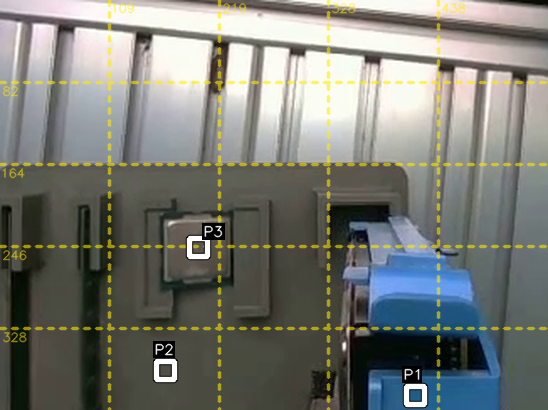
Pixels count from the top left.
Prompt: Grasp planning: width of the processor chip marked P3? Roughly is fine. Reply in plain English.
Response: Best guess: 32 millimetres.

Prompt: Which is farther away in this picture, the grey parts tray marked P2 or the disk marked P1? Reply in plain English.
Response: The grey parts tray.

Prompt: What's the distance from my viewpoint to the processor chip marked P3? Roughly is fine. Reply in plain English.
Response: It's roughly 328 millimetres from the lens.

